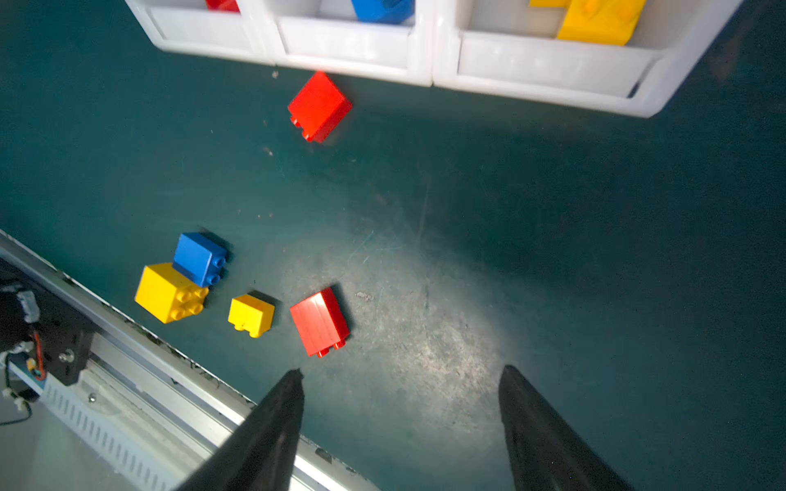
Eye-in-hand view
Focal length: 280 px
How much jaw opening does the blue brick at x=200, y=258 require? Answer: 43 millimeters
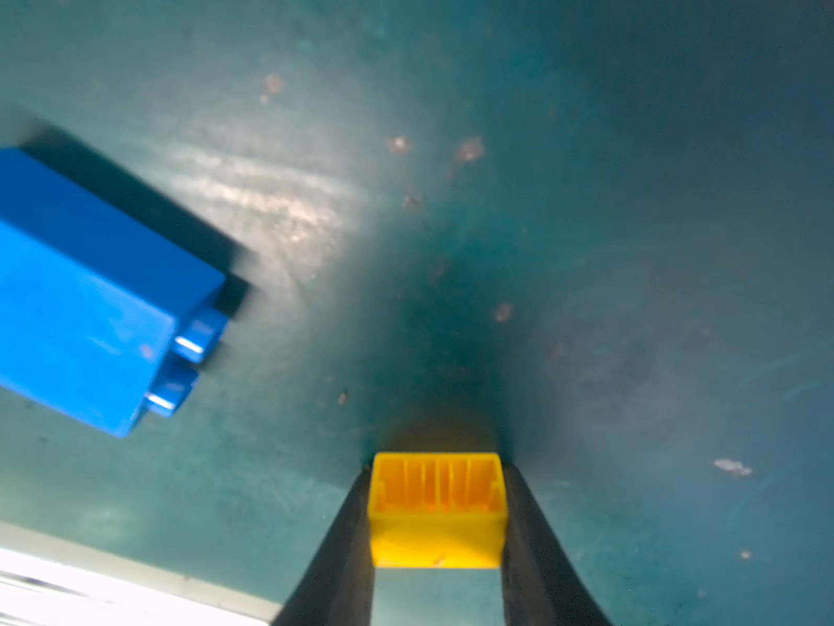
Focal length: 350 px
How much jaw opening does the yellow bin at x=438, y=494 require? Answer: 31 millimeters
